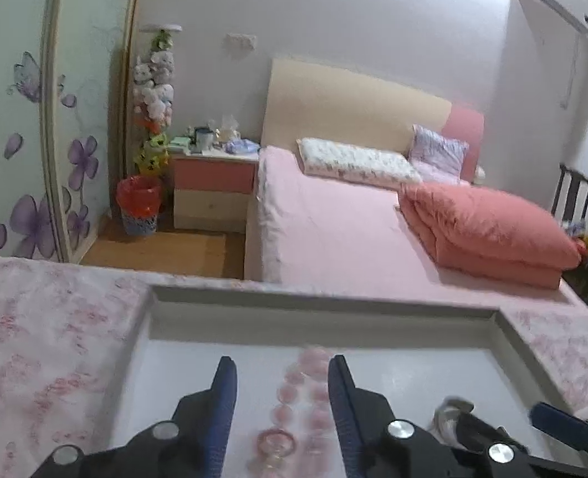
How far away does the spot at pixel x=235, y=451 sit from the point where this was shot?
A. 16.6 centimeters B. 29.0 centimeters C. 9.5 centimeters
A.
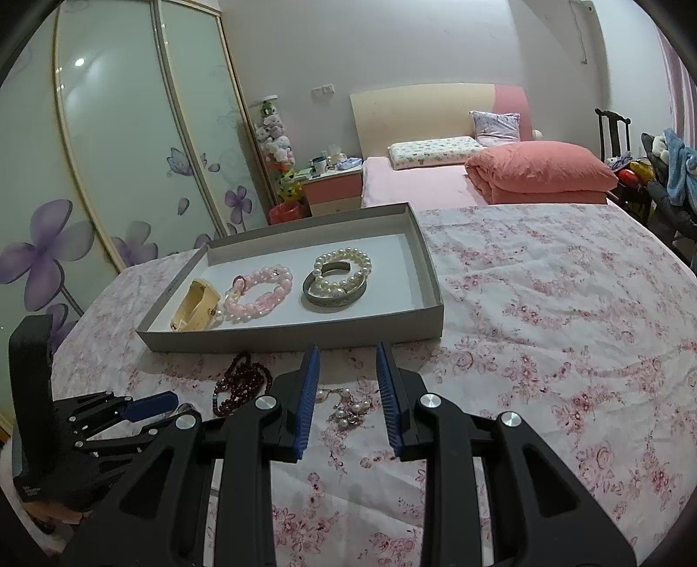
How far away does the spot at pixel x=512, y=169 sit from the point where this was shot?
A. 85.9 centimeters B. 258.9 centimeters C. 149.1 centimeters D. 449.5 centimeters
A.
